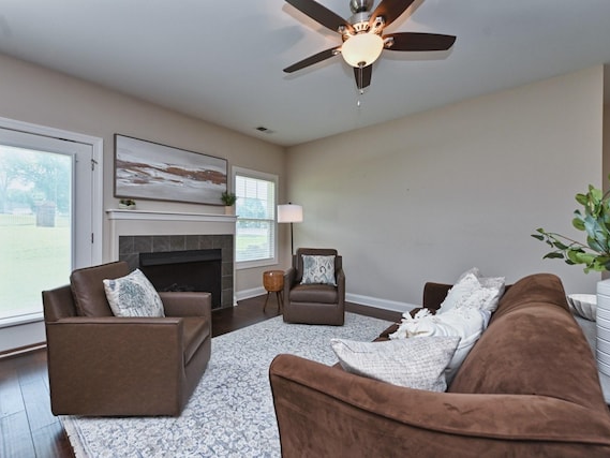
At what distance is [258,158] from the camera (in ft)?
16.3

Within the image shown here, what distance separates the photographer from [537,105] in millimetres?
3183

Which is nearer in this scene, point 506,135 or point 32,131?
point 32,131

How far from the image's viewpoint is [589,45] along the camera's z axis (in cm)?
256

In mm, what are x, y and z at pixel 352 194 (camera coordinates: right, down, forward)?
(732, -541, 4581)

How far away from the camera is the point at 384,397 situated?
2.33 ft

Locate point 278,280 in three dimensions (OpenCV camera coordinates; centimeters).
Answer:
(-37, 70, 384)

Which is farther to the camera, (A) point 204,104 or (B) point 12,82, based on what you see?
(A) point 204,104

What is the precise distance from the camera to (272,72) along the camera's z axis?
9.47ft

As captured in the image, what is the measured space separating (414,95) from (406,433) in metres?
3.59

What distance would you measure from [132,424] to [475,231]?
377 centimetres

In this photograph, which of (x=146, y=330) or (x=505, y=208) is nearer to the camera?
(x=146, y=330)

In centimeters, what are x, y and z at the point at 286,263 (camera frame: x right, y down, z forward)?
(-37, 67, 553)

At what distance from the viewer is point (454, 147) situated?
146 inches

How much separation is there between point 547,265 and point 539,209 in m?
0.59

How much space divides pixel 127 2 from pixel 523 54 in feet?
10.8

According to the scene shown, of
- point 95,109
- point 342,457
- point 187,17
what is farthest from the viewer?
point 95,109

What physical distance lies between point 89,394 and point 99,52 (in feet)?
9.01

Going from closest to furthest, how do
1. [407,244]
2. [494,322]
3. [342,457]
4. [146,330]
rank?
[342,457]
[494,322]
[146,330]
[407,244]

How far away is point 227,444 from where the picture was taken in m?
1.51

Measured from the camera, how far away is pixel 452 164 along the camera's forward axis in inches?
146

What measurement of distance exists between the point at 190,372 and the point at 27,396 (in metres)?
1.20

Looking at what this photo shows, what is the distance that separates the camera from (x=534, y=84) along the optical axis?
3187mm
